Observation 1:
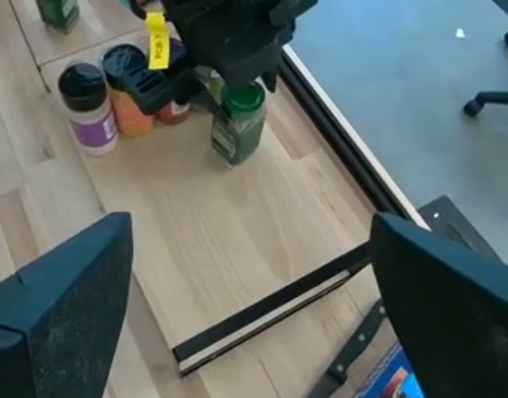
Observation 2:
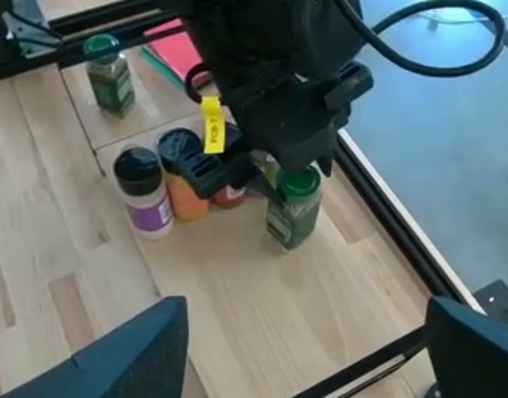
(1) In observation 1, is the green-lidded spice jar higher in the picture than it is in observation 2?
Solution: yes
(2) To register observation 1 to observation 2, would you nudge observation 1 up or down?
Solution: down
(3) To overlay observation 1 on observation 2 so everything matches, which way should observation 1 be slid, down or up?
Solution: down
